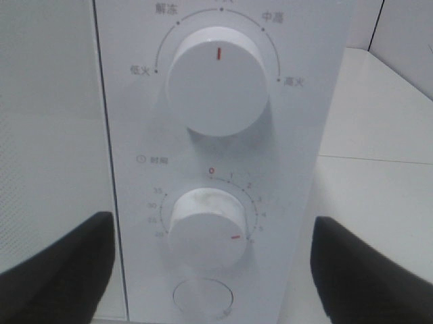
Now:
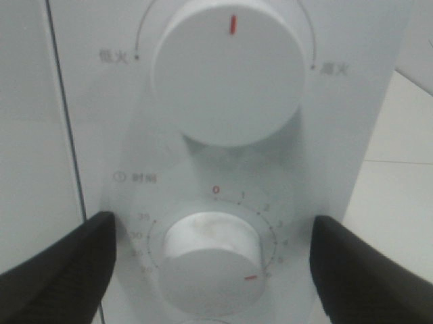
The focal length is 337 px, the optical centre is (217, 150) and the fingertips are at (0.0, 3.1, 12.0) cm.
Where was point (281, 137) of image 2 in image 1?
[257, 131]
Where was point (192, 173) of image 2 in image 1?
[194, 157]
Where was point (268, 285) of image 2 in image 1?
[251, 248]
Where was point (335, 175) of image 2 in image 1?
[299, 160]
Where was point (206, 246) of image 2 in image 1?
[203, 212]
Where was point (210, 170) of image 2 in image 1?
[207, 155]
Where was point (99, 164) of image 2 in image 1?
[127, 149]
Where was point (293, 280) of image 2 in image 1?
[271, 244]
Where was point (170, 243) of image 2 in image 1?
[177, 210]
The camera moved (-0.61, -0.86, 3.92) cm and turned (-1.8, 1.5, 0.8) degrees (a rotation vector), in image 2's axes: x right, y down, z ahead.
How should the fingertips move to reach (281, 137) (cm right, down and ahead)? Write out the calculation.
Match in image 1: (257, 131)
Lens distortion: small
Without the rotation = (257, 131) rotated by (1.8, -1.5, -0.8) degrees = (248, 120)
Shift in x = 248 - 281 = -33 px
Pixels from centre = 248 - 217 = 31 px
Depth = (focal length * move right - pixels from centre * move ahead) / shift = (337 * (-0.61) - 31 * 3.92) / (-33) = (-205.57 - 121.52) / (-33) = -327.09 / (-33) = 9.9 cm
Right of the camera = (x - centre x) * depth / focal length = (281 - 217) * 9.9 / 337 = 1.9 cm
Down from the camera = (y - centre y) * depth / focal length = (137 - 150) * 9.9 / 337 = -0.4 cm
From the fingertips = (right, down, depth) - fingertips = (1.9, -0.4, 9.9) - (0.0, 3.1, 12.0) = (1.9, -3.5, -2.1) cm
Between the fingers? no
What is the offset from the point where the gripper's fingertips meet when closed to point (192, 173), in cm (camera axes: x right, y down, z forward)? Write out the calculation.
Match in image 1: (194, 157)
Lens distortion: small
Without the rotation = (194, 157) rotated by (1.8, -1.5, -0.8) degrees = (185, 147)
Shift in y = 147 - 173 = -26 px
Pixels from centre = 147 - 150 = -3 px
Depth = (focal length * move down - pixels from centre * move ahead) / shift = (337 * (-0.86) - (-3) * 3.92) / (-26) = (-289.82 - (-11.76)) / (-26) = -278.06 / (-26) = 10.7 cm
Right of the camera = (x - centre x) * depth / focal length = (192 - 217) * 10.7 / 337 = -0.8 cm
Down from the camera = (y - centre y) * depth / focal length = (173 - 150) * 10.7 / 337 = 0.7 cm
From the fingertips = (right, down, depth) - fingertips = (-0.8, 0.7, 10.7) - (0.0, 3.1, 12.0) = (-0.8, -2.4, -1.3) cm
Between the fingers? no
